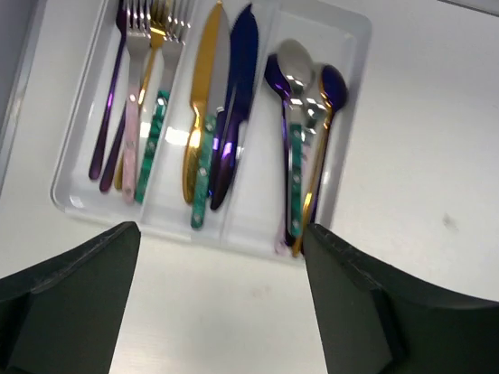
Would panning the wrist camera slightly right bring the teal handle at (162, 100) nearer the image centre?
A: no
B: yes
A
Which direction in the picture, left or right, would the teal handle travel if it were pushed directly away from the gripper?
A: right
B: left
B
